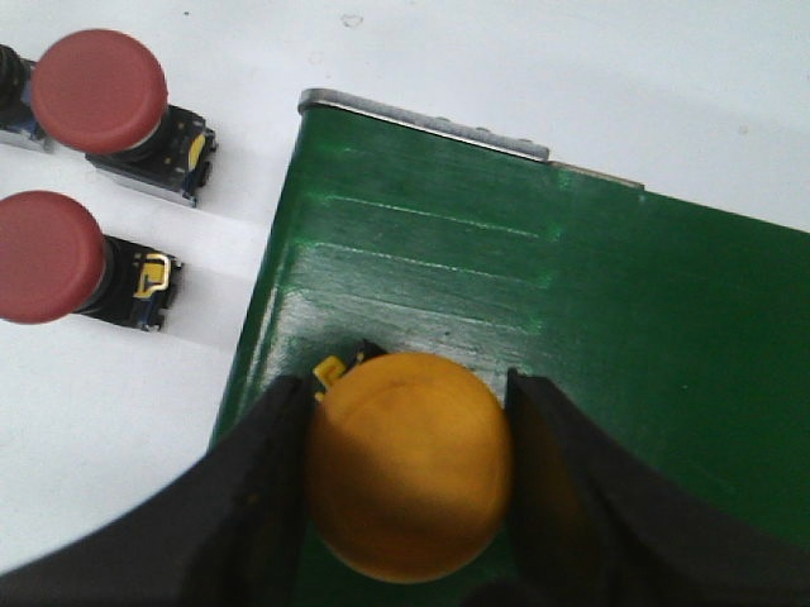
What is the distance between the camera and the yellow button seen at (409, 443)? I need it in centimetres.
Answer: Around 10.8 cm.
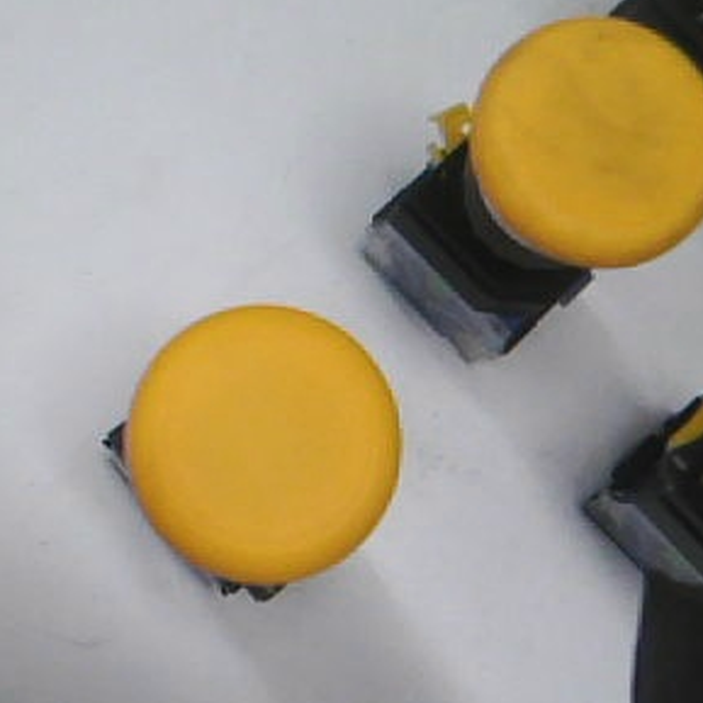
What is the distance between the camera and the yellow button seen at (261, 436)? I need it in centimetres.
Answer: Around 16.1 cm.
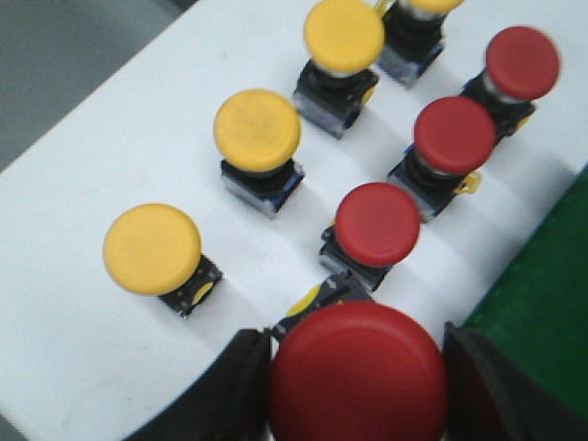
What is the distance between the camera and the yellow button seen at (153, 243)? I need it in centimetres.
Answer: Around 22.2 cm.
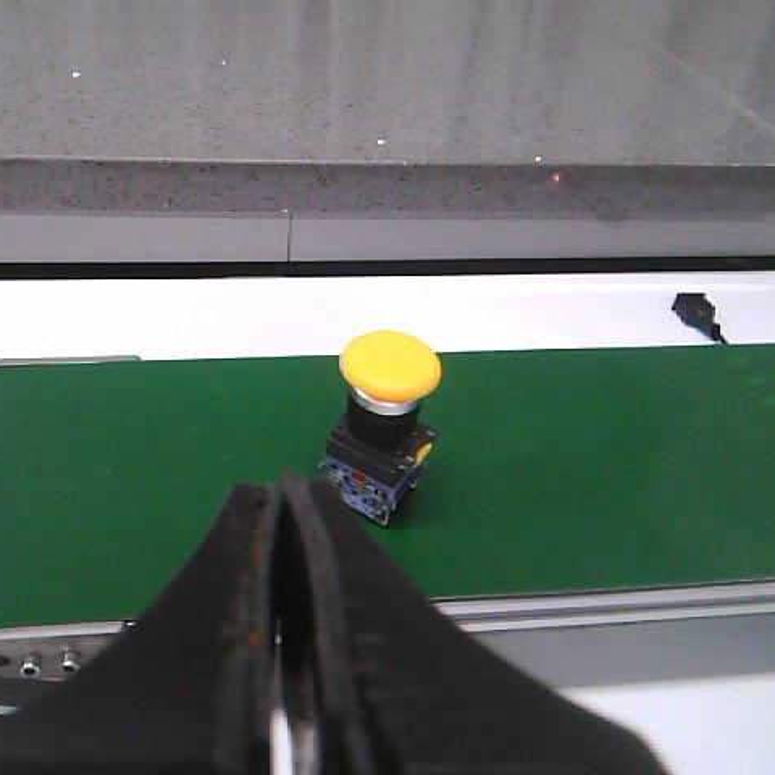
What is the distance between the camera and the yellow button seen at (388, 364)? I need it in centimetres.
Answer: Around 30.3 cm.
